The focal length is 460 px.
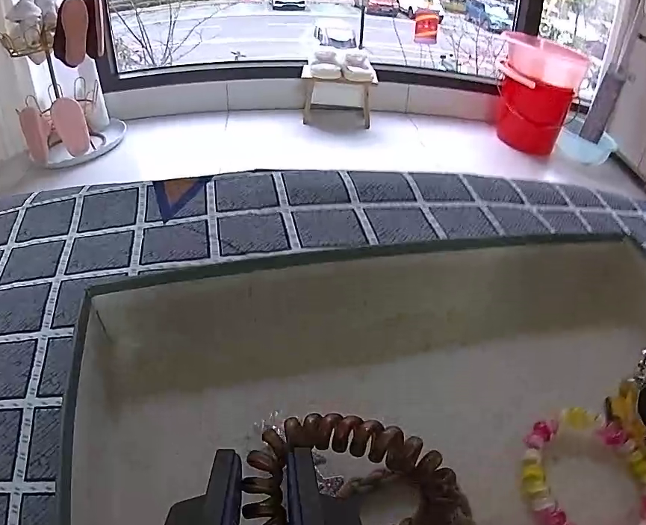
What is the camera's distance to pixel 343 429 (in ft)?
0.407

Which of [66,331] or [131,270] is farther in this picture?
[131,270]

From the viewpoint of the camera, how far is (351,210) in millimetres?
273

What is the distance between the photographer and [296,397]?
169 mm

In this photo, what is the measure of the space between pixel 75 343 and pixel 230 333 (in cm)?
6.3

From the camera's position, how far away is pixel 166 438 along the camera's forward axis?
151mm

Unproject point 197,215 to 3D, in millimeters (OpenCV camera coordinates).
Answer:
(-72, -29, 261)

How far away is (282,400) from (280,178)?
0.162 m

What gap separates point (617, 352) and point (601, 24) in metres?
2.187

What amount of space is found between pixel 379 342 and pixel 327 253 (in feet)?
0.142

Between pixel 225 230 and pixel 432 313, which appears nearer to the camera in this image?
pixel 432 313

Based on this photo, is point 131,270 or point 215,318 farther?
point 131,270

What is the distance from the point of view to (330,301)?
19.1cm

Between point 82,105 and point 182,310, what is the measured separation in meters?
1.642

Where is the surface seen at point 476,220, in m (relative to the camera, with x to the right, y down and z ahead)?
(0.096, -0.028, 0.278)

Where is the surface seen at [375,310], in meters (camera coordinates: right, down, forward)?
(0.023, 0.020, 0.197)

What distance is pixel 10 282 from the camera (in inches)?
8.30

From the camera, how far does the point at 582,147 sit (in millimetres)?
1704

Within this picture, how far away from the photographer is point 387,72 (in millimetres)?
1760

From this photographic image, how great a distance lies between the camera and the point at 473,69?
183.1 cm

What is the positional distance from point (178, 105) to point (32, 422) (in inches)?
70.94

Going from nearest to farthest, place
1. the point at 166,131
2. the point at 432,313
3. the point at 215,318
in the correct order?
the point at 215,318 < the point at 432,313 < the point at 166,131

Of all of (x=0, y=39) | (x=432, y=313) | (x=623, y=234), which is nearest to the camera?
(x=432, y=313)
